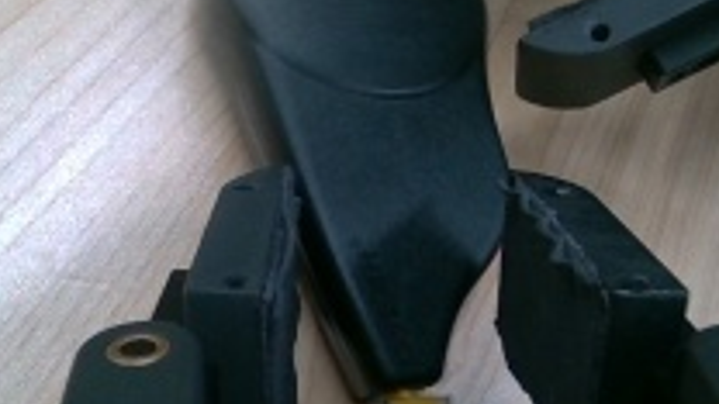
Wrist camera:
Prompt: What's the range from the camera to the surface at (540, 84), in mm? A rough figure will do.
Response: 126

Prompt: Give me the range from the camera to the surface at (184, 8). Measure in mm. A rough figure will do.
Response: 128

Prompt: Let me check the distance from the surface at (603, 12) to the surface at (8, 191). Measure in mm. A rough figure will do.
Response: 92

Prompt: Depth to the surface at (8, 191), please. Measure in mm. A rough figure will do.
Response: 102

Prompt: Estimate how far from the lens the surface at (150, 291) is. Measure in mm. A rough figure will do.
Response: 103

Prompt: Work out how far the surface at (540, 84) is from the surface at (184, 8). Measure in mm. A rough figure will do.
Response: 61

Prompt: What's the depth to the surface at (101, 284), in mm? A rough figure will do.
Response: 101

